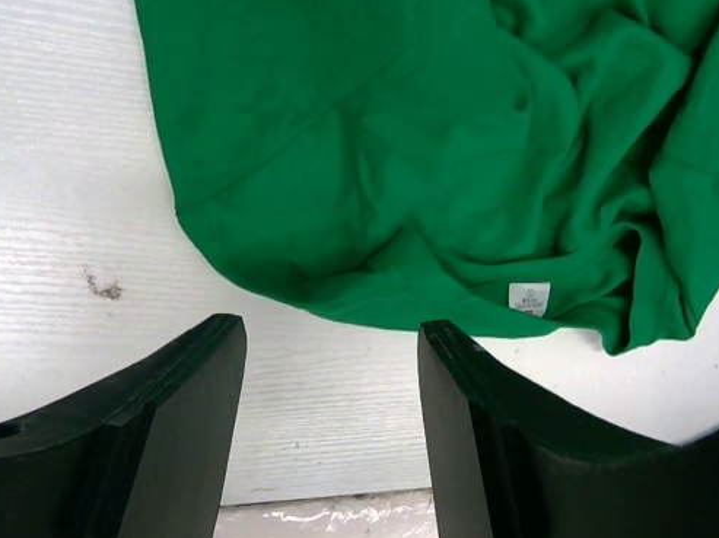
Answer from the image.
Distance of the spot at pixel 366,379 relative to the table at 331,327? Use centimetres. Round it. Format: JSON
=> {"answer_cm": 4}
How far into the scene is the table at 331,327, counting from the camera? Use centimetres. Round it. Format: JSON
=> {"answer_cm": 32}
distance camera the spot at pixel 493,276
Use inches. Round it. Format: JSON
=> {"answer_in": 13}
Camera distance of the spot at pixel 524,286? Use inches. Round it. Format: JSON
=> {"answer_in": 14}
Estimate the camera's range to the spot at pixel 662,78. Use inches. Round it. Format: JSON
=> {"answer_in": 11}
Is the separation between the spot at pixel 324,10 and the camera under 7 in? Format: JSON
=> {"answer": false}
